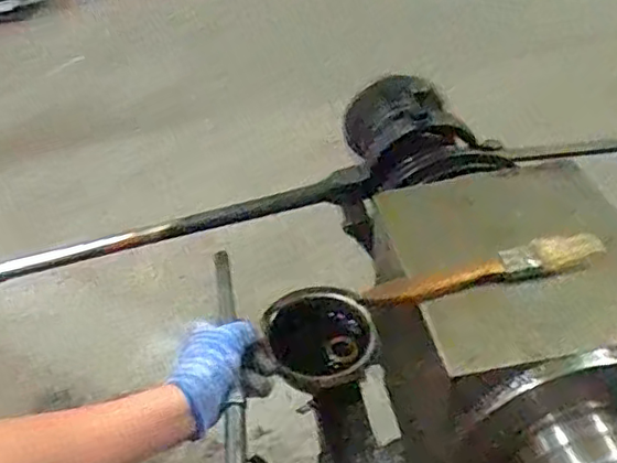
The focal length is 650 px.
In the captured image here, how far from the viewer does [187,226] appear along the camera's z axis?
629 mm

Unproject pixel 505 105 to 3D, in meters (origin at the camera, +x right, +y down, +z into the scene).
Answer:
(0.300, -0.192, 0.996)

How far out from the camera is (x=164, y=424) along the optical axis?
50.6cm

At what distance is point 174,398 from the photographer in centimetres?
51.2

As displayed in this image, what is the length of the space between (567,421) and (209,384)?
0.276 m

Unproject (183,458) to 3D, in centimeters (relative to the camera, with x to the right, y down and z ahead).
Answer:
(-28.0, 50.8, 144.0)

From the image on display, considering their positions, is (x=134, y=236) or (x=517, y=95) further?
(x=517, y=95)

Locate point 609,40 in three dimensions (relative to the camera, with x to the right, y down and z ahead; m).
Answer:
(0.443, -0.281, 0.964)

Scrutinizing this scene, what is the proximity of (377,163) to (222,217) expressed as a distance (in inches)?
6.19

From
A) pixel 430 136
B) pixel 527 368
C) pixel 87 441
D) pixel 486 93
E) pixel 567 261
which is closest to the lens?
pixel 527 368

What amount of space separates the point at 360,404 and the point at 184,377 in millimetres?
260

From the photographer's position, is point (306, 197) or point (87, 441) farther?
point (306, 197)

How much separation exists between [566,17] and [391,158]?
0.504 metres

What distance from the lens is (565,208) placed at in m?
0.500

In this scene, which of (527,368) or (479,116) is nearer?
(527,368)

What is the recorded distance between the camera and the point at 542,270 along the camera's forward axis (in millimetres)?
403

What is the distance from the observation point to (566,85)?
40.17 inches

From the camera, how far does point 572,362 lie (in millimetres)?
356

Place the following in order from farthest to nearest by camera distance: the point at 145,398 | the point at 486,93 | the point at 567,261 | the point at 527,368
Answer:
the point at 486,93 > the point at 145,398 > the point at 567,261 > the point at 527,368

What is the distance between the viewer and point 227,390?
1.763ft

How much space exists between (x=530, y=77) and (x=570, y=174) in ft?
1.809

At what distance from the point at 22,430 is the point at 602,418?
37.1cm

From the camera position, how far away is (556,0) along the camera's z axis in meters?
0.922
